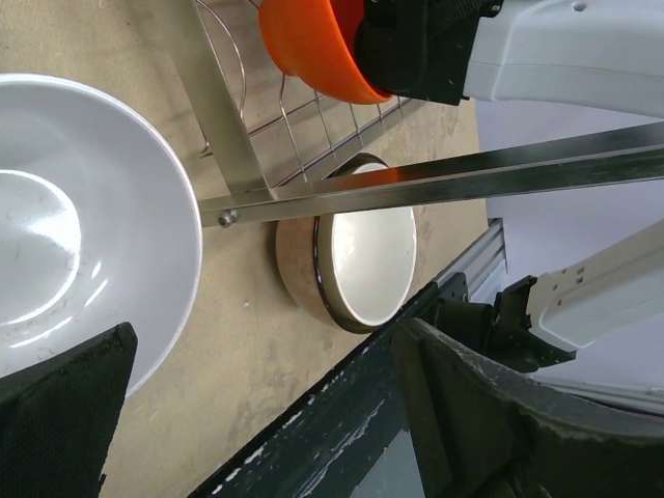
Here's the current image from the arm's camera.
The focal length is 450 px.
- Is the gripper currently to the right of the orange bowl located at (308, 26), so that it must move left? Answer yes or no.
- no
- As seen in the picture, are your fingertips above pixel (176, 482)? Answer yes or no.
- Yes.
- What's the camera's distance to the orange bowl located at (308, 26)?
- From the lens, the orange bowl located at (308, 26) is about 8.9 in away.
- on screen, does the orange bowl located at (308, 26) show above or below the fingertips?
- The orange bowl located at (308, 26) appears above the fingertips in the photo.
